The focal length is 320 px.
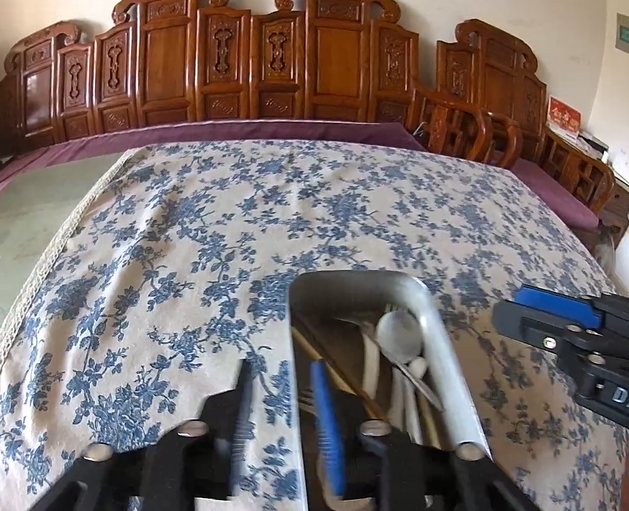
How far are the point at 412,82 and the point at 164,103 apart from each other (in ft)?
3.448

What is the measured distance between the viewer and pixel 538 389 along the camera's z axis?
0.247 metres

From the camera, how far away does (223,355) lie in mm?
251

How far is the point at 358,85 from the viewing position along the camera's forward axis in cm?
118.1

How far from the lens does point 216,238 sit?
0.374 metres

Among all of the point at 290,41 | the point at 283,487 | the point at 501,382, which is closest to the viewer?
the point at 283,487

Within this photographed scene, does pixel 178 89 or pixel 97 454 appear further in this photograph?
pixel 178 89

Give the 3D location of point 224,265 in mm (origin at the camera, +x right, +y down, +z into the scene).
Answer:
(-99, 10, 338)

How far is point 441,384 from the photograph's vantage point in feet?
0.727

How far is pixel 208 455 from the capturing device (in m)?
0.072

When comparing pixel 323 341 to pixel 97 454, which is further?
pixel 323 341

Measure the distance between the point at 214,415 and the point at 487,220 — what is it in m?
0.541

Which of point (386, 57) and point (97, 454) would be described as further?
point (386, 57)

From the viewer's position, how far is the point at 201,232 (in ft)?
1.229

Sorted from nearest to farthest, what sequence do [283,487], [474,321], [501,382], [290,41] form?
[283,487] < [501,382] < [474,321] < [290,41]

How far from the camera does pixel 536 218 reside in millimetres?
550

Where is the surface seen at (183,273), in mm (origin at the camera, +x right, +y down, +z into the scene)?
(-143, 17, 323)

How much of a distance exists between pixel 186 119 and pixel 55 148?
2.086ft

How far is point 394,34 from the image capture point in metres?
1.086

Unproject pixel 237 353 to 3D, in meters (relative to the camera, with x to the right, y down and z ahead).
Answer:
(-0.065, 0.083, 0.254)

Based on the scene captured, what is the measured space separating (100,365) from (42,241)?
0.914 ft

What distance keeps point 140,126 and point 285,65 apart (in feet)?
2.162

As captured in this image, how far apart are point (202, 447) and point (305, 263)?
285 mm
